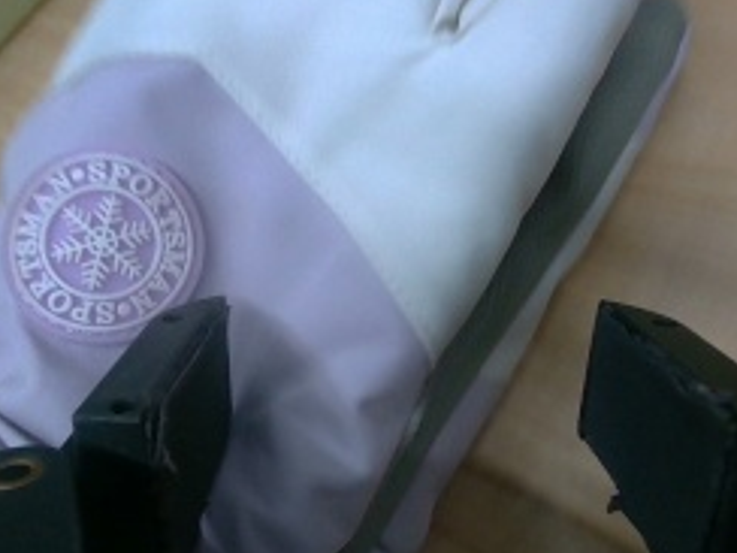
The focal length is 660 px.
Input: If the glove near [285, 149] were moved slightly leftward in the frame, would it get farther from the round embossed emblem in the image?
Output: no
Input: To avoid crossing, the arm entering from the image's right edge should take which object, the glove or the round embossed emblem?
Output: the glove
